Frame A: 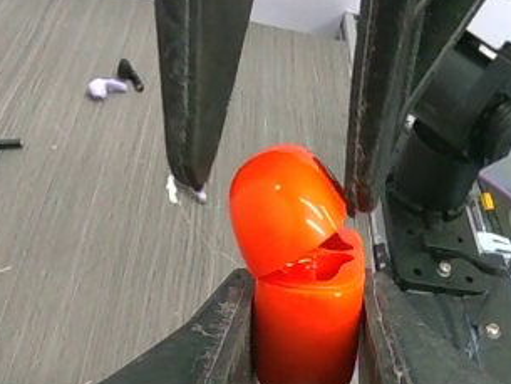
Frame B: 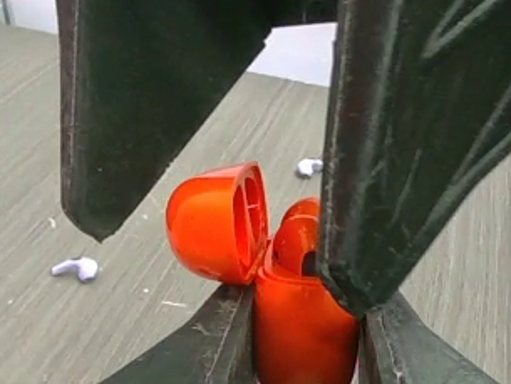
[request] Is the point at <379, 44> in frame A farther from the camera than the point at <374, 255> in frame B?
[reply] Yes
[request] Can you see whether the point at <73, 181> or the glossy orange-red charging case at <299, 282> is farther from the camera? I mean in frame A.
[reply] point at <73, 181>
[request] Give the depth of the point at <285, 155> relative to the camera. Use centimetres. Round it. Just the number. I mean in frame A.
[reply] 13
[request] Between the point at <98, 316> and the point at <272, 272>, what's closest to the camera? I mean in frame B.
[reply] point at <272, 272>
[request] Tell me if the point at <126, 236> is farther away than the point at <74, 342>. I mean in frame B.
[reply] Yes
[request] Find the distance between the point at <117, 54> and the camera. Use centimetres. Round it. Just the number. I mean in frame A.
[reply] 60
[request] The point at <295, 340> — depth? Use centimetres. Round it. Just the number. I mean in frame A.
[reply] 12
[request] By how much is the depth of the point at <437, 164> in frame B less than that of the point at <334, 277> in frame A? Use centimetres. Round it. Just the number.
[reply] 2
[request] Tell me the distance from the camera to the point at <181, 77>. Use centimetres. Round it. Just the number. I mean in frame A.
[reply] 13
